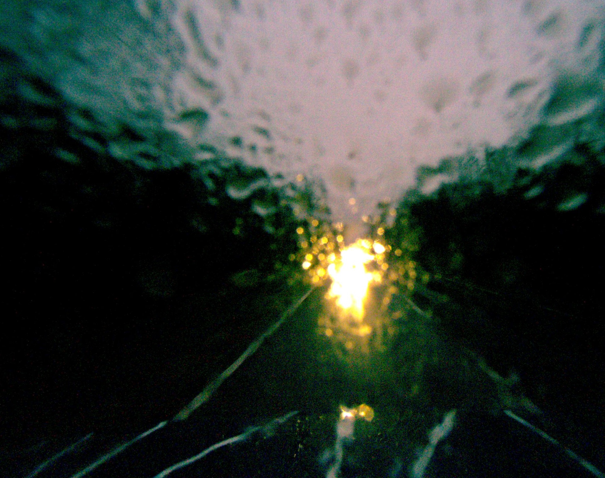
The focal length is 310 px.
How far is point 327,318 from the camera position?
753 cm

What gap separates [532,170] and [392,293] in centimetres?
3539

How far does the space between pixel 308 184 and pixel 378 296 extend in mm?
46702

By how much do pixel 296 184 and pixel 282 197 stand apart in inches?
339

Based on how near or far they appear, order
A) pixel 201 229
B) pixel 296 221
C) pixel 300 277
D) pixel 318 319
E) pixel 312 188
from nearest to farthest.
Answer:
pixel 318 319
pixel 300 277
pixel 201 229
pixel 296 221
pixel 312 188

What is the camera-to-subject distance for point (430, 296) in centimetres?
1023

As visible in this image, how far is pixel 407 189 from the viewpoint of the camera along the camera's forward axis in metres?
61.4

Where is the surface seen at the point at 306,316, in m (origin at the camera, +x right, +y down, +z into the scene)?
(0.10, 2.01, 8.03)

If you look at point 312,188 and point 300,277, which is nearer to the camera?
point 300,277

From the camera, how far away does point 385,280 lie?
16.2m

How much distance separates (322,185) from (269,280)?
40.7 m

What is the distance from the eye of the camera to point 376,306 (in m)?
8.99

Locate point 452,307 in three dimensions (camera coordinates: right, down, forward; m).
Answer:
(4.26, 1.95, 8.23)

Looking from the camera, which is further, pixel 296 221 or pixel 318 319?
pixel 296 221

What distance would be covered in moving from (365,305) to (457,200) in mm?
32889

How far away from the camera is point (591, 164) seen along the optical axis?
14432 mm

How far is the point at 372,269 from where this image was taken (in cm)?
2590

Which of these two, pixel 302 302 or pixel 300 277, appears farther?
pixel 300 277

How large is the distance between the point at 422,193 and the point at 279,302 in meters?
59.0

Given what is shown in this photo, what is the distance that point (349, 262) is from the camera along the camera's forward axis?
31.7 meters

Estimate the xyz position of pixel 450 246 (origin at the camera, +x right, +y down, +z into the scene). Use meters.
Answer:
(15.38, 0.74, 30.58)

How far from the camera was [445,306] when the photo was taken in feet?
27.8

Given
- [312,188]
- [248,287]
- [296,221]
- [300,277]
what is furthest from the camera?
[312,188]
